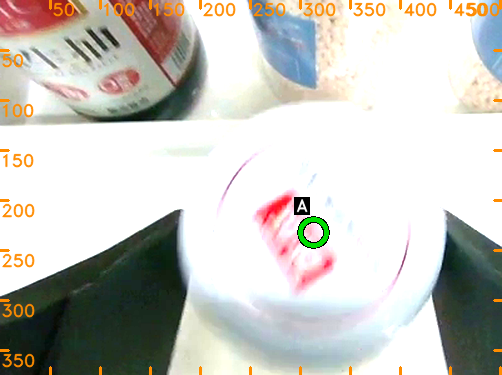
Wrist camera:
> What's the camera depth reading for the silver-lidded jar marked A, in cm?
approximately 11 centimetres
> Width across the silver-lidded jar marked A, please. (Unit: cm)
approximately 6 centimetres
